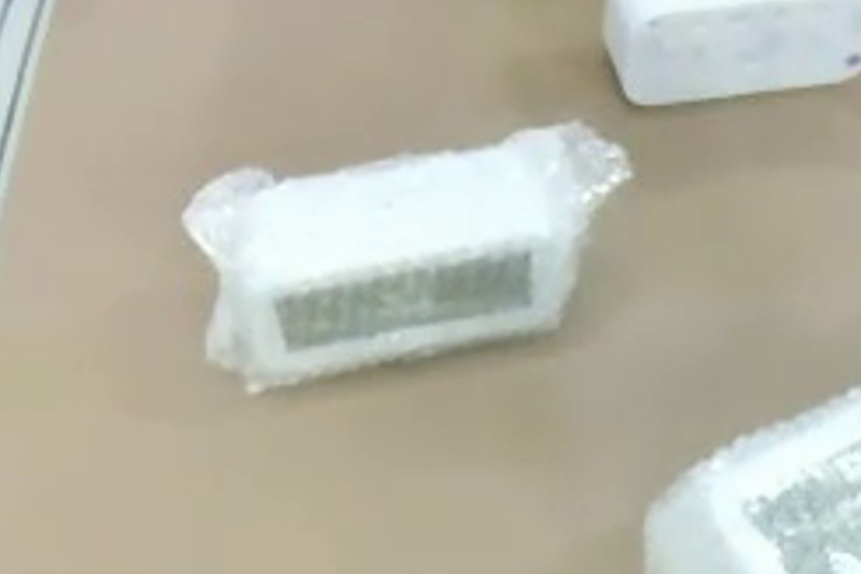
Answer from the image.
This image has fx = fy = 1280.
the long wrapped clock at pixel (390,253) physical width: 3.4 inches
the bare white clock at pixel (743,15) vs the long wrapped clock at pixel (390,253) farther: the bare white clock
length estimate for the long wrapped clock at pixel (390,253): 6.0 inches
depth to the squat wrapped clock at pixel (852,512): 18.4 inches
